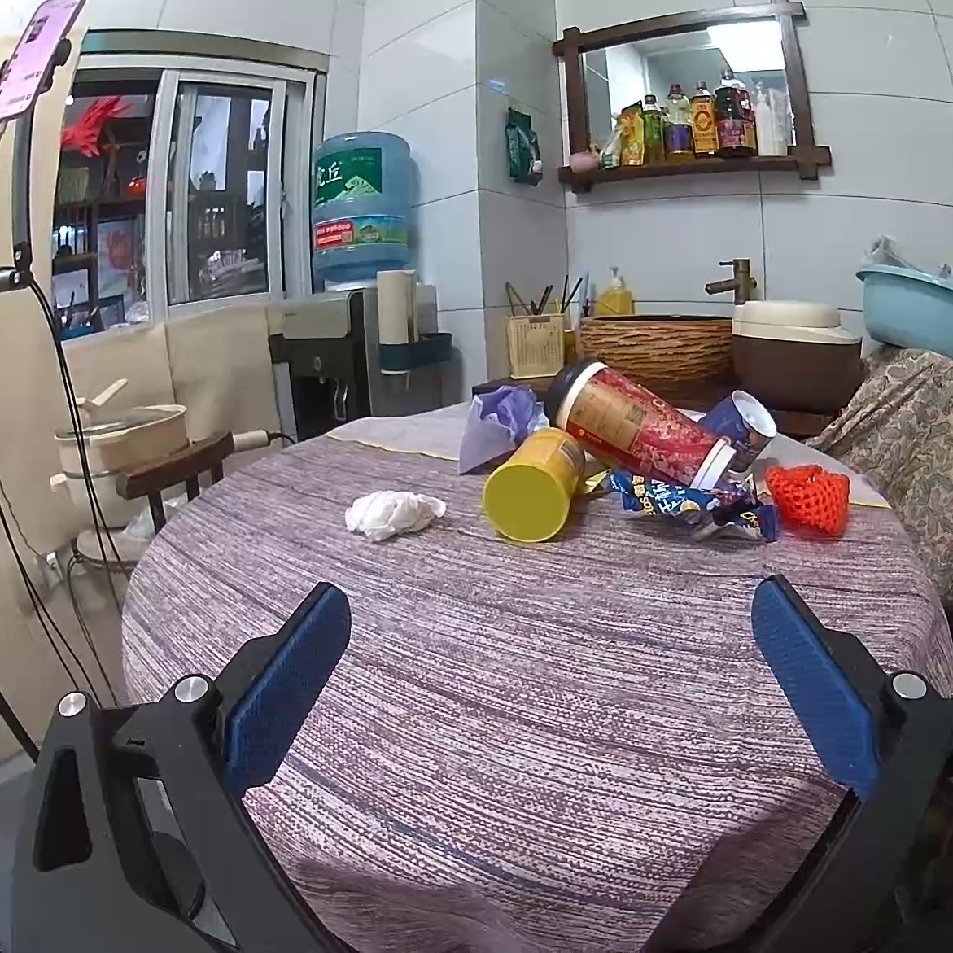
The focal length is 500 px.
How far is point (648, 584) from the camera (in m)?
0.332
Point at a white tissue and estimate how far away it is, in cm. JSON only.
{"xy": [384, 513], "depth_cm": 40.1}
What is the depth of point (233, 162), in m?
1.027
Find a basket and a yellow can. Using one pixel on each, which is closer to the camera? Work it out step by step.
Basket: at (533, 334), depth ≈ 119.7 cm
Yellow can: at (529, 491), depth ≈ 39.0 cm
Comparison: 39.0 < 119.7
Closer to the camera: yellow can
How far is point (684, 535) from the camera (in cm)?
40.1
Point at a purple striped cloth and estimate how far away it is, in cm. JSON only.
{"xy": [556, 745], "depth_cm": 20.3}
